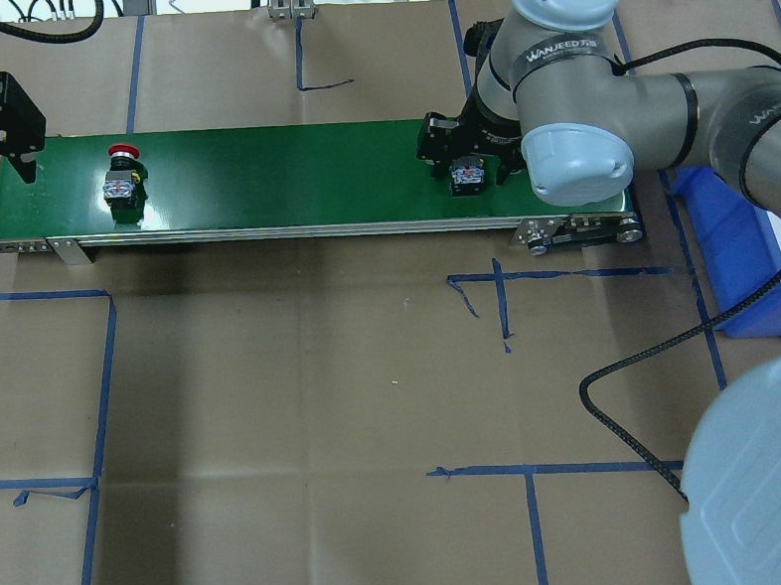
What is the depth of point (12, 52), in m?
1.085
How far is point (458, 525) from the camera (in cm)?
75.8
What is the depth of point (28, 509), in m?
0.785
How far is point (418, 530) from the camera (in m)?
0.755
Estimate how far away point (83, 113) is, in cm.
102.3
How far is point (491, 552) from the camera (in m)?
0.743
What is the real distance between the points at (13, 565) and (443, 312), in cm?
57.6
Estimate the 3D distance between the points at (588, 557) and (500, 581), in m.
0.099
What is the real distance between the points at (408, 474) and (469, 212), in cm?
31.7
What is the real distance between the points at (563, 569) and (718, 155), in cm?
45.3
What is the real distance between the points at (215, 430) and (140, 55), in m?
0.593
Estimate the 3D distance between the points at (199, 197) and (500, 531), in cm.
52.3
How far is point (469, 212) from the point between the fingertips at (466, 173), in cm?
5.1
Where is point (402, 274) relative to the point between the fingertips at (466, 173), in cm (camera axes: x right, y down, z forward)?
-7.2, 12.3, 3.5
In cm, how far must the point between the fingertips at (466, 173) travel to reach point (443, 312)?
17.3
